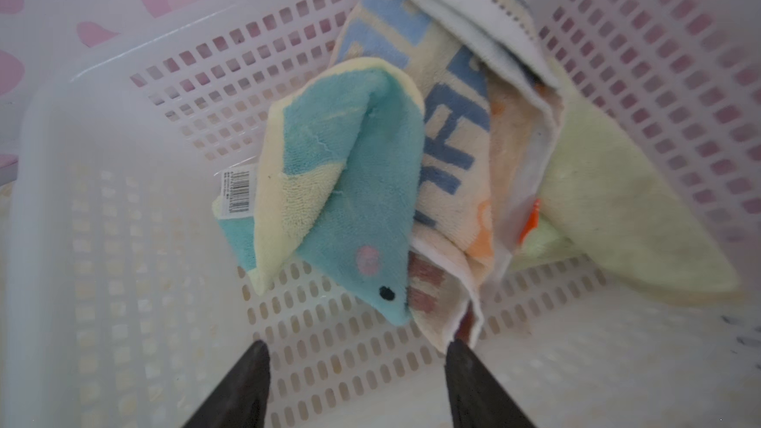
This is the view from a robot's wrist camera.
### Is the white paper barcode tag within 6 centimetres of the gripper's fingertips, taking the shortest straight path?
no

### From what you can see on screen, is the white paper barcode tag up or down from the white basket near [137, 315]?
up

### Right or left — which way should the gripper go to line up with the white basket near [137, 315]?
left

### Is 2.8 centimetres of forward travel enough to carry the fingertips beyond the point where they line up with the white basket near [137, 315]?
no

